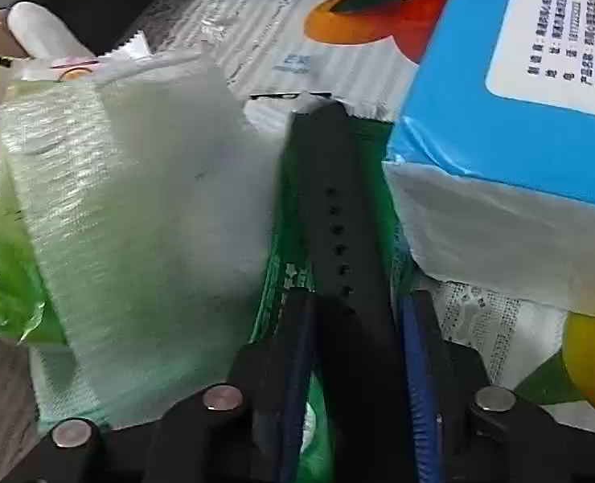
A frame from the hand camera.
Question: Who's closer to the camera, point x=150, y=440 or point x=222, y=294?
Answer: point x=150, y=440

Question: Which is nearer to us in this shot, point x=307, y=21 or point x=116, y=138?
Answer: point x=116, y=138

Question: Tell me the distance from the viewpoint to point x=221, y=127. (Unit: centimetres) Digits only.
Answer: 14.4

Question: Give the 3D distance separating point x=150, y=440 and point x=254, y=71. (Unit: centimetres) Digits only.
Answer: 16.9

